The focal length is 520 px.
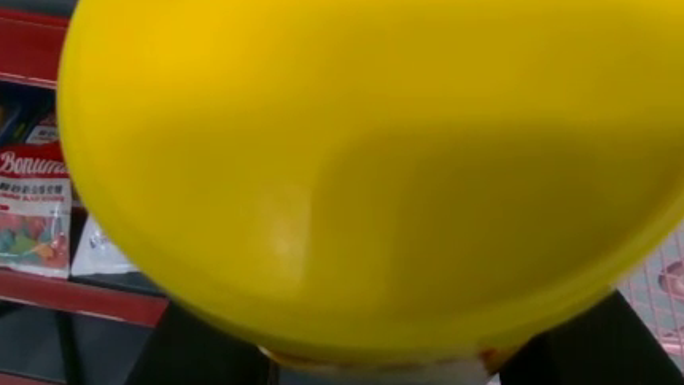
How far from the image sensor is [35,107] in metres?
0.743

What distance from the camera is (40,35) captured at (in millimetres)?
277

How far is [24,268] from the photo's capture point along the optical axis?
0.632 meters

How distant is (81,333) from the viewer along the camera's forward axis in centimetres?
100.0

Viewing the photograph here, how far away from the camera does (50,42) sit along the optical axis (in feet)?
0.912

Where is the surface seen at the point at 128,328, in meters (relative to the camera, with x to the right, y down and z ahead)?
(-0.414, 0.262, 1.013)

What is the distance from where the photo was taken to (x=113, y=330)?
1010mm

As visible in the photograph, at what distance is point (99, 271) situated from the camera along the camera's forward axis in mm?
634

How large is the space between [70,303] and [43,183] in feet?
0.505

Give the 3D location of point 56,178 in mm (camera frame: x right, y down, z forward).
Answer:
(-361, -17, 651)

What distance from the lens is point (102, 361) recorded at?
0.980 meters

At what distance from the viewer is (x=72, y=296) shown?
2.112 ft

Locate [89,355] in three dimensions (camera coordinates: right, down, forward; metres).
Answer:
(-0.473, 0.305, 0.984)
